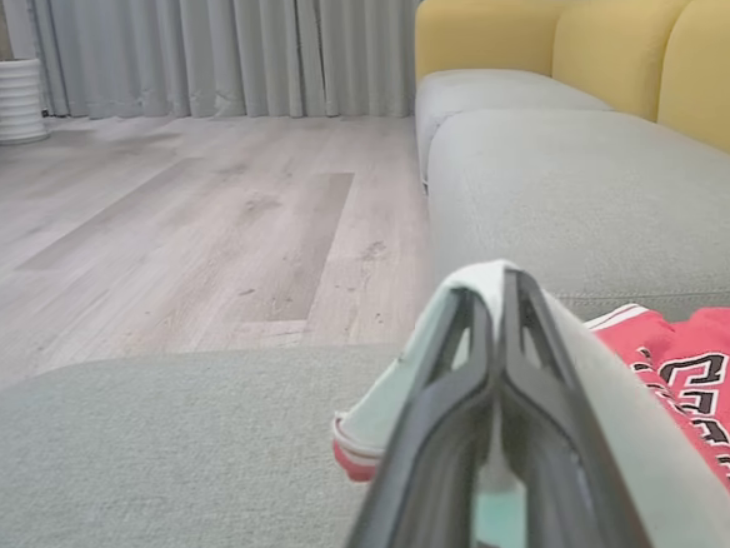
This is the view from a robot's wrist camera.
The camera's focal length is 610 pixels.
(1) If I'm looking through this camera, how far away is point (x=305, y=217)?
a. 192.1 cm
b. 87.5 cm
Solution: a
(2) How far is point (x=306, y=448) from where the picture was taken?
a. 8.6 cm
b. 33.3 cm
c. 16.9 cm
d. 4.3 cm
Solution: b
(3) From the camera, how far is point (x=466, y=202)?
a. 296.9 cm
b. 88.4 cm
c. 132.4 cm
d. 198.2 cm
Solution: b
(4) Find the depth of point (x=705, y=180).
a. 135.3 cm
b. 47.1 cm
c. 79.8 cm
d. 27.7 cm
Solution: c
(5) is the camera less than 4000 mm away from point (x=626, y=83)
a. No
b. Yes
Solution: b
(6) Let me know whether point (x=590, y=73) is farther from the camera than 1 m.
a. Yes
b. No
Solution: a
